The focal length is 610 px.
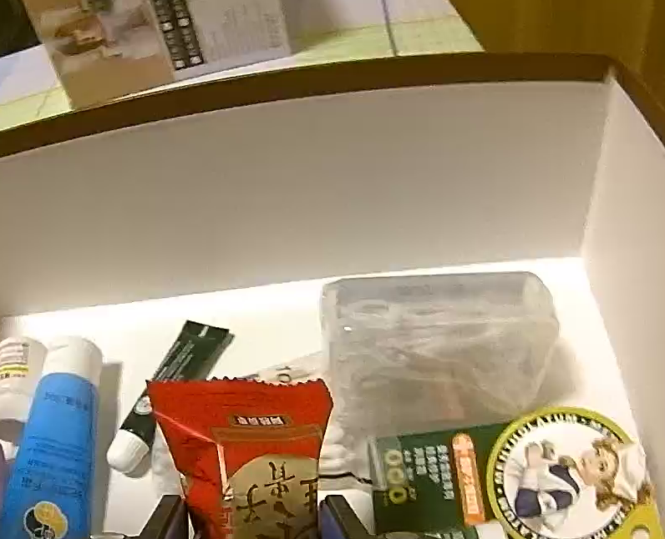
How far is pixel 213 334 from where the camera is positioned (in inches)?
11.48

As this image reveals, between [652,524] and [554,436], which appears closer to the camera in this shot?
[652,524]

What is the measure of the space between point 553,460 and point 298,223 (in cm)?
15.0

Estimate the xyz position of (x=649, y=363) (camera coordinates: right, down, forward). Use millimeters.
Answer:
(128, 33, 226)

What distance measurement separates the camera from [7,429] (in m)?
0.251

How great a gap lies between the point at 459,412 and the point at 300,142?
0.125m

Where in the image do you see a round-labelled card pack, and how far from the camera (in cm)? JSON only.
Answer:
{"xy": [547, 484], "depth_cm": 22.4}

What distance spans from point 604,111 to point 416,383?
13.9 centimetres

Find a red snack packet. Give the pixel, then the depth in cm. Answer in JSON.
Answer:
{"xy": [246, 509], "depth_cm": 12.0}

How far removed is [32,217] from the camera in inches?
10.59

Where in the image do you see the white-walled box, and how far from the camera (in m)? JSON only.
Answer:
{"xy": [240, 199], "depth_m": 0.271}

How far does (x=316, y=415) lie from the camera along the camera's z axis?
13.7 centimetres

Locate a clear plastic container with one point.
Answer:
(439, 342)

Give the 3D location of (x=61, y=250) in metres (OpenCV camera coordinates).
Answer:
(-0.131, -0.012, 0.286)

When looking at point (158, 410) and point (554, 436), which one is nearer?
point (158, 410)

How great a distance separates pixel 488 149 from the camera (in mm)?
257

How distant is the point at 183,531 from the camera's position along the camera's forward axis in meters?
0.116

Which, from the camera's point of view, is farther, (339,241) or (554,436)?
(339,241)

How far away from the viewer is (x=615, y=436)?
23.1 centimetres

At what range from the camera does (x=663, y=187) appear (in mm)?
203

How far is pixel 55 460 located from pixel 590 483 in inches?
8.55
